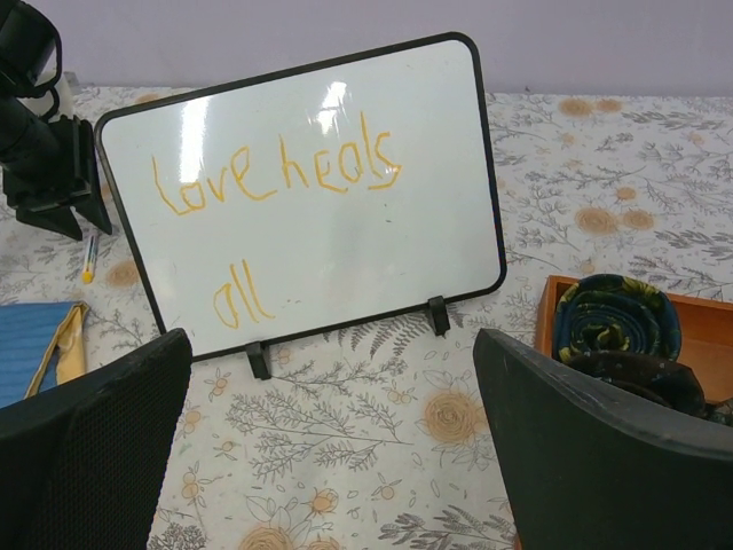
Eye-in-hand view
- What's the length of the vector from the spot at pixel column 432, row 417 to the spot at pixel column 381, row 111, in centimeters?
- 24.3 centimeters
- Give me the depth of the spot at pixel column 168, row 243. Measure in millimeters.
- 389 millimeters
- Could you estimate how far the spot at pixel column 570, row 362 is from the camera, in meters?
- 0.338 meters
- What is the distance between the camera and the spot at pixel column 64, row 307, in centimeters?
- 46.2 centimeters
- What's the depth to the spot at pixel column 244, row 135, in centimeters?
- 37.5 centimeters
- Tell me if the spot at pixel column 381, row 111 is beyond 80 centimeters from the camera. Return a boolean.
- false
